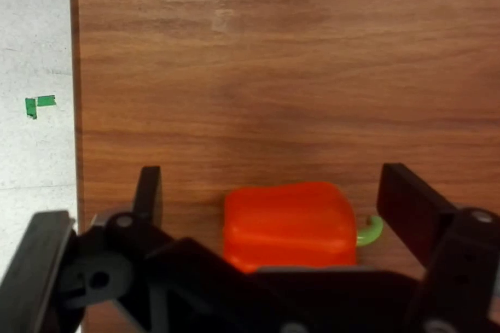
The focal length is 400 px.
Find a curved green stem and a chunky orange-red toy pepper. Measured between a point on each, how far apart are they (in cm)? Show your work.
Curved green stem: pixel (368, 233), depth ≈ 20.6 cm
Chunky orange-red toy pepper: pixel (289, 221), depth ≈ 16.9 cm
Offset in the image plane ≈ 5.1 cm
Depth offset = 20.6 − 16.9 = 3.7 cm
Straight-line distance = √(offset in the image plane² + depth offset²) = √(5.1² + 3.7²) = 6.3 cm
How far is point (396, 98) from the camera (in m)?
0.203
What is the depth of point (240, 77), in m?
0.203
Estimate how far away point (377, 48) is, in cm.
20.1
